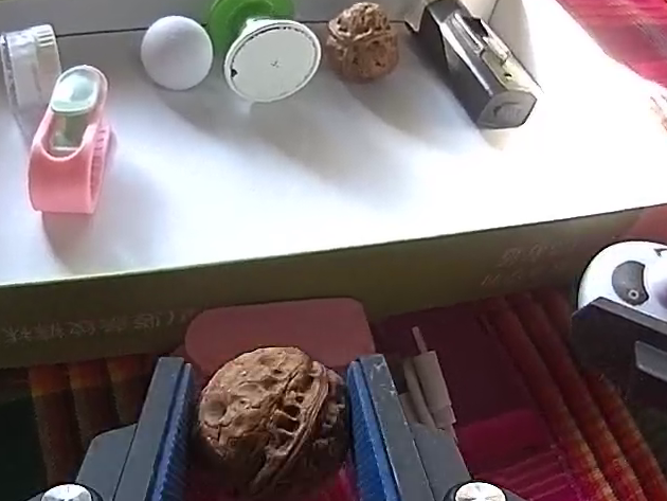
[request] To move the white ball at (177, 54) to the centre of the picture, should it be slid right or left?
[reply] Right
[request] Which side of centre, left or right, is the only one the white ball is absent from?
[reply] Right
